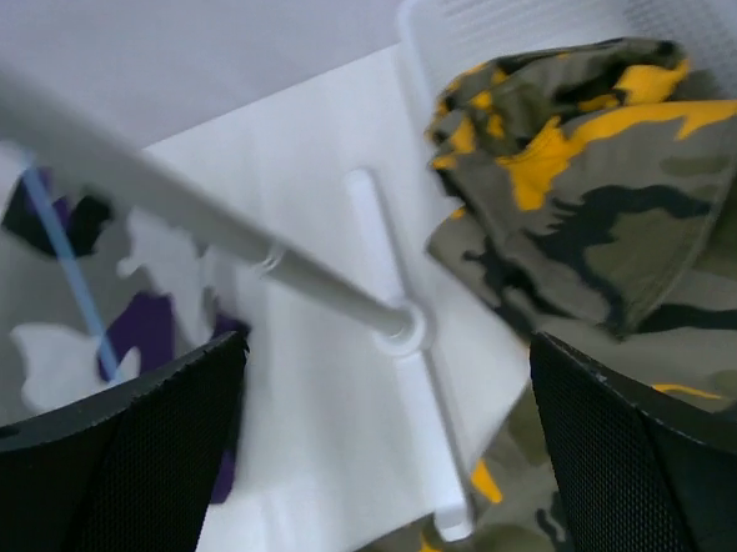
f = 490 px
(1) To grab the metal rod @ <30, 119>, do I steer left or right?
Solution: Left
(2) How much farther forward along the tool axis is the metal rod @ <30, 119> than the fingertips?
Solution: About 0.043 m
